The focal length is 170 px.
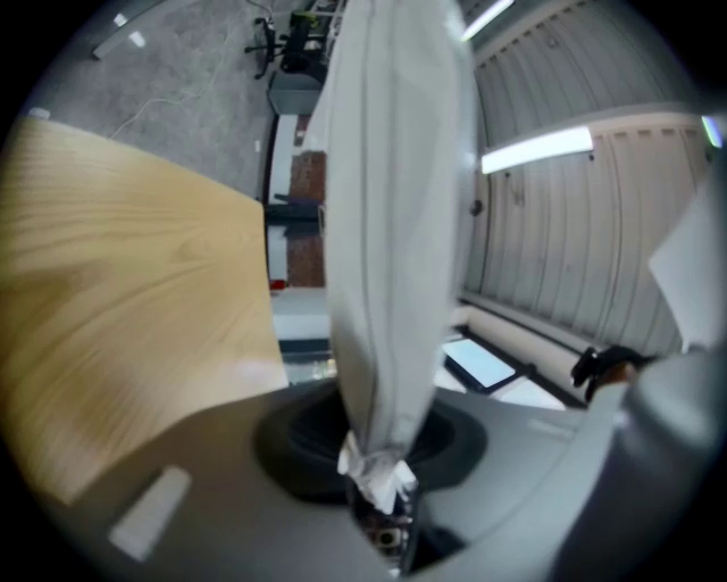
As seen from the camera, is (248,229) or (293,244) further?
(293,244)

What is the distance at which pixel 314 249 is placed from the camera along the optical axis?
2382mm

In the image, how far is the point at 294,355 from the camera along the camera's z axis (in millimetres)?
1459

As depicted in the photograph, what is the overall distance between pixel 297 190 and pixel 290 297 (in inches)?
59.60

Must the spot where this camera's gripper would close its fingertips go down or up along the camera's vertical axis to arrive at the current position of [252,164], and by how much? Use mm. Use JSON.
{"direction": "up", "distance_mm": 1545}

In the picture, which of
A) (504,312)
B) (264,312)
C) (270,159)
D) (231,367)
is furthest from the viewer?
(270,159)

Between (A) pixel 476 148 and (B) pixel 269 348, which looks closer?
(B) pixel 269 348

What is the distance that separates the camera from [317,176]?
213.6 cm

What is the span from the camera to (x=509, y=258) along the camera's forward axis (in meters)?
1.626

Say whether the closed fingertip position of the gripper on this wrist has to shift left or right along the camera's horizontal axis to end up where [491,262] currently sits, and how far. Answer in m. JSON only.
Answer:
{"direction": "right", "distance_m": 1.615}

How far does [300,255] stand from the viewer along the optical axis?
2349 millimetres

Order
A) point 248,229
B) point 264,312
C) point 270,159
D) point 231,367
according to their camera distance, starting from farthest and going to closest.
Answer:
1. point 270,159
2. point 264,312
3. point 248,229
4. point 231,367

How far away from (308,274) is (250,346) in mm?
2262

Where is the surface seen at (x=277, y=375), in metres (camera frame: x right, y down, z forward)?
(-0.269, 0.262, 0.462)

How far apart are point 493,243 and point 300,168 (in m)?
2.809

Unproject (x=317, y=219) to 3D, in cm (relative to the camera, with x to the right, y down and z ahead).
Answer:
(-61.6, -92.4, 207.9)

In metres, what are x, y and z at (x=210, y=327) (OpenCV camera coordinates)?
(-0.202, 0.049, 0.176)

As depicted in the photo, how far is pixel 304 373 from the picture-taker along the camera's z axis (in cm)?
149.3

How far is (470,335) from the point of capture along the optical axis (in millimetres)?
1864

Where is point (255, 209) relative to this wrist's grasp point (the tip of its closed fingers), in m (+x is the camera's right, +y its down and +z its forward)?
(-0.263, -0.242, 0.224)

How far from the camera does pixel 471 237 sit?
218.4 centimetres

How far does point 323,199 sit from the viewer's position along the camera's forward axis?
88.35 inches

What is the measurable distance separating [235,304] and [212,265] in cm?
8.9

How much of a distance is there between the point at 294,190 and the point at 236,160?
98.6 centimetres

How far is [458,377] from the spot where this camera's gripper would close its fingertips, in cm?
140.6

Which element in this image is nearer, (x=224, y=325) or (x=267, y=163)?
(x=224, y=325)

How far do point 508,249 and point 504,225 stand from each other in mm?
297
